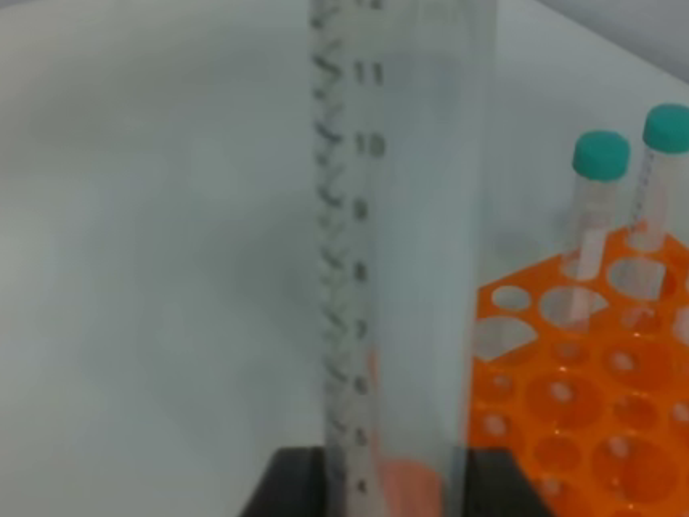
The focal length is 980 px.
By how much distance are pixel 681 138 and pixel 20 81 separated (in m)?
0.422

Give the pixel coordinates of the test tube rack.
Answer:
(648, 498)

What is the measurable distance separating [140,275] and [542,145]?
0.251m

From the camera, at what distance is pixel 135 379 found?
444 mm

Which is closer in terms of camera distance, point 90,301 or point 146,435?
point 146,435

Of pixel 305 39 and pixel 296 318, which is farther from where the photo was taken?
pixel 305 39

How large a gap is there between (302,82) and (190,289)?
0.204 meters

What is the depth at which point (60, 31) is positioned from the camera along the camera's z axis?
69.0 centimetres

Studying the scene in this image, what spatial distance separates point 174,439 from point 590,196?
0.674 ft

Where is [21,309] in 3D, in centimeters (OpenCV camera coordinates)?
(-15.6, 2.5, 47.9)

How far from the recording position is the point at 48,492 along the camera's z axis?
0.104 meters

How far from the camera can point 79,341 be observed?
0.463 meters

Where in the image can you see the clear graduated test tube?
(399,203)

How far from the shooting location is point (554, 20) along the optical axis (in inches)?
27.75

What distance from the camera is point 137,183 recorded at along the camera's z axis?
1.824 feet

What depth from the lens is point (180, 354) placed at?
456mm

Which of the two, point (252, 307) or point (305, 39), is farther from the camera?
point (305, 39)

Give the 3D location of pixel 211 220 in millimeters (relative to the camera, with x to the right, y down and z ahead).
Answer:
(-72, -20, 531)

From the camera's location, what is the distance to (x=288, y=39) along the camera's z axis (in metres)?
0.683
